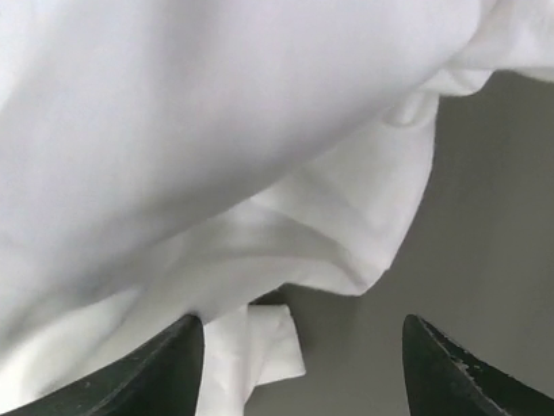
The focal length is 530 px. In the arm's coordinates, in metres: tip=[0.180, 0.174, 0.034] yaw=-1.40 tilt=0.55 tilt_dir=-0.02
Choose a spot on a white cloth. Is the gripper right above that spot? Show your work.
White cloth: at (148, 125)
Going straight down, the gripper lands at: (294, 294)
Offset right in the image ≈ -0.034 m
Offset up in the image ≈ 0.058 m
Image right, in the arm's axes = (cos(yaw), sin(yaw)) = (cos(-1.40), sin(-1.40)) = (0.170, -0.985)
Image up, in the arm's axes = (-sin(yaw), cos(yaw)) = (0.985, 0.170)
Move = offset right × image right + offset up × image up = -0.034 × (0.170, -0.985) + 0.058 × (0.985, 0.170) = (0.051, 0.043) m
Goal = tip + move = (0.180, 0.174) + (0.051, 0.043) = (0.231, 0.217) m
Length of the move = √(0.051² + 0.043²) = 0.067 m
Lined up (within 0.02 m)? 0.067 ≥ 0.02, so no
